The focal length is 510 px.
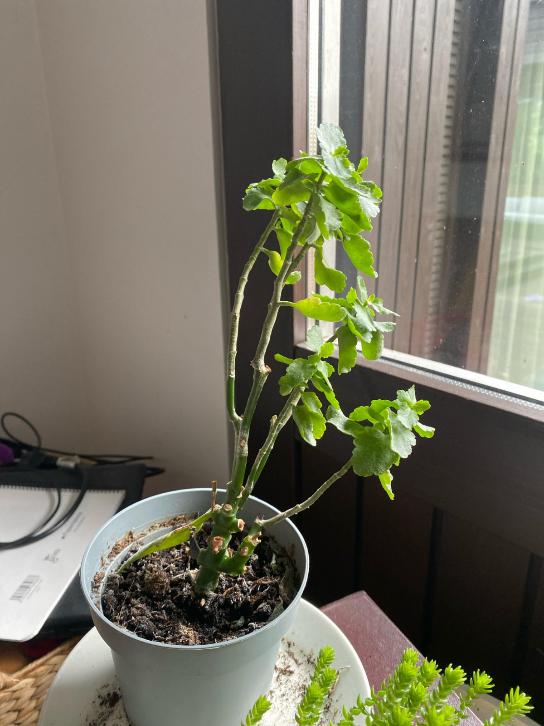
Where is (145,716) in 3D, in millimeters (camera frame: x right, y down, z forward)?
(-109, 305, 438)

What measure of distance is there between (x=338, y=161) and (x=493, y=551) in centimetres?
50

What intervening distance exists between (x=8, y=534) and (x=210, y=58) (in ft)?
2.42

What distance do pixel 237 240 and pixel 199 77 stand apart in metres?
0.23

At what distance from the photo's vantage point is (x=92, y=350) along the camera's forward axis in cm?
111

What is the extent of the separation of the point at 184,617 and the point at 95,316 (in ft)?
2.51

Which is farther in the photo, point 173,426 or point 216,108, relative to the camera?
point 173,426

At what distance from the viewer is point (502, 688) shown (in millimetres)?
643

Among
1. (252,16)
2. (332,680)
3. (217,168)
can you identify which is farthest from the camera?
(217,168)

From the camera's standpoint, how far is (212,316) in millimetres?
827

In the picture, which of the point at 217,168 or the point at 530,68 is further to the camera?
the point at 217,168

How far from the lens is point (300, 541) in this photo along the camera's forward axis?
0.48 meters

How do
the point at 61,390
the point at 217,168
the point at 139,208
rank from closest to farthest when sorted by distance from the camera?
the point at 217,168
the point at 139,208
the point at 61,390

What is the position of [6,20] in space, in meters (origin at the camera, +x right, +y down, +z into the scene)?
(-0.46, -0.59, 0.88)

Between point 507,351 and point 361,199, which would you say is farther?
point 507,351

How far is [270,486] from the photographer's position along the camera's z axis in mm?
853

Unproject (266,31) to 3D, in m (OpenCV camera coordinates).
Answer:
(-0.01, -0.41, 0.63)

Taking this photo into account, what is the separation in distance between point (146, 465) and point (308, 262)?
0.55 metres

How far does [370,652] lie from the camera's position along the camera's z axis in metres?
0.57

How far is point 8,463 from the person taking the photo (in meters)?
0.90

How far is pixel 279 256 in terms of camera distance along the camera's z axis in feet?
1.42

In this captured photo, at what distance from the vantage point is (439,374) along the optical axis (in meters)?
0.63

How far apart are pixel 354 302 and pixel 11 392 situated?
0.88 metres
